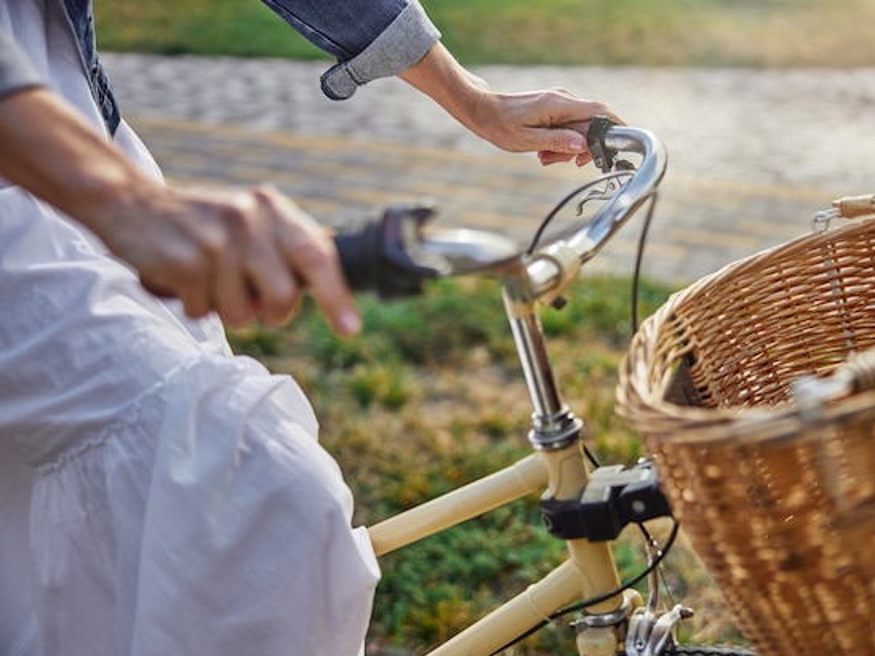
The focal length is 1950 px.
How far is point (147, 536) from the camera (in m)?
1.70
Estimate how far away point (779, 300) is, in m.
1.84
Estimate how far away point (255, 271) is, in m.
1.47
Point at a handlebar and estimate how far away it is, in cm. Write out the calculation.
Location: (495, 253)
Endpoints: (347, 279), (661, 176)
Apparent size = √((661 − 347)² + (279 − 176)²) = 330 px
True size ≈ 26.0 cm
Distance from the camera = focal length × true size ÷ apparent size = 1950 × 26.0 ÷ 330 = 153.6 cm
